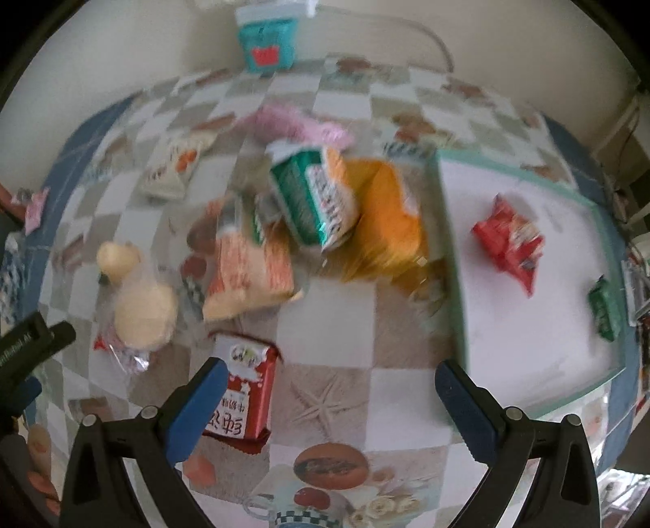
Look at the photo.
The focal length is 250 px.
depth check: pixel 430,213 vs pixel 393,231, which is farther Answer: pixel 430,213
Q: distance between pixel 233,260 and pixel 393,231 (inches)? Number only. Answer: 4
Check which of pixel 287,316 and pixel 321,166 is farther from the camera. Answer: pixel 287,316
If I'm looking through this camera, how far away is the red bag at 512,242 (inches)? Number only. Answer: 6
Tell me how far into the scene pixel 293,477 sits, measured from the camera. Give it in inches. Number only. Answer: 5
